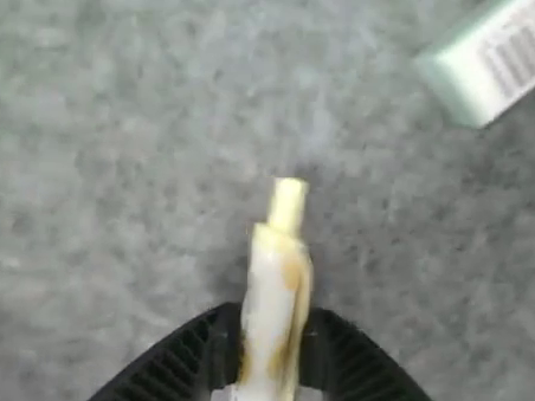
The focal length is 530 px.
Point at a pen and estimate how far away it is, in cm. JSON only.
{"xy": [275, 292], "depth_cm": 10.9}
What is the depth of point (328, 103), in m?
0.11
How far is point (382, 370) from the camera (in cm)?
10.2
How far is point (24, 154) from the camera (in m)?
0.11
